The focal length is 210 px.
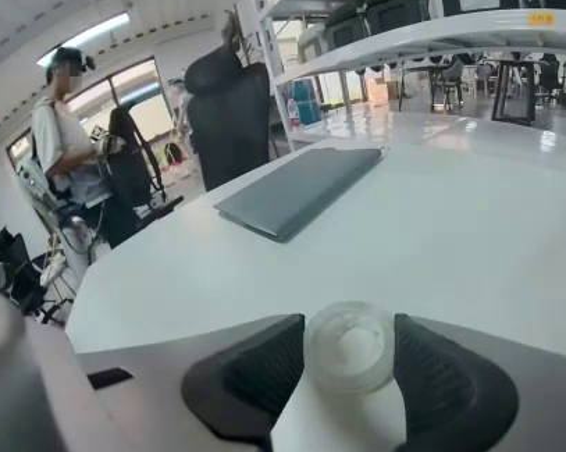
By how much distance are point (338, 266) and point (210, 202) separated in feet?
0.991

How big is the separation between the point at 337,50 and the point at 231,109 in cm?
49.2

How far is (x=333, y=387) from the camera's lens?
0.334 feet

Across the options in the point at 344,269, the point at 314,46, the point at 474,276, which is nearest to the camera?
the point at 474,276

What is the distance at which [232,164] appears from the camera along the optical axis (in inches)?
35.18

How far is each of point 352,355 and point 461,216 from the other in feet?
0.511

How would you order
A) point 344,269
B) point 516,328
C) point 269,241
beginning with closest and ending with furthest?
point 516,328, point 344,269, point 269,241

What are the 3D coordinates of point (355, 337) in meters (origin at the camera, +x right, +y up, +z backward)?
(0.036, -0.062, -0.104)

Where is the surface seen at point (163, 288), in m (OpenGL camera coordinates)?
(-0.137, -0.070, -0.235)

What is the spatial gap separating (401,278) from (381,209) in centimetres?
9.0

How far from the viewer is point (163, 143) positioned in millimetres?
4070

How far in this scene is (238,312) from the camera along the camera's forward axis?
169 mm

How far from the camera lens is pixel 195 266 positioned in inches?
9.62

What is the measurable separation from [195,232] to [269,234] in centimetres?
13.6

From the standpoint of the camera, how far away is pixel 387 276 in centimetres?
13.8

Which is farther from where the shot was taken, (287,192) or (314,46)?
(314,46)

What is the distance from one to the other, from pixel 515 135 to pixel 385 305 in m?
1.035

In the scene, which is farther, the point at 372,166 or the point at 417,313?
the point at 372,166

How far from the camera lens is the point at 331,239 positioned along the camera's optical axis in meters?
0.193

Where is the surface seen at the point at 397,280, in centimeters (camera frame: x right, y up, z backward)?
(7.9, -4.0, -13.2)

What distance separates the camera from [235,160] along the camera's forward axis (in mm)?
875

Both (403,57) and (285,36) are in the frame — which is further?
(285,36)

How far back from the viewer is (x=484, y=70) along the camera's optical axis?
3.298m
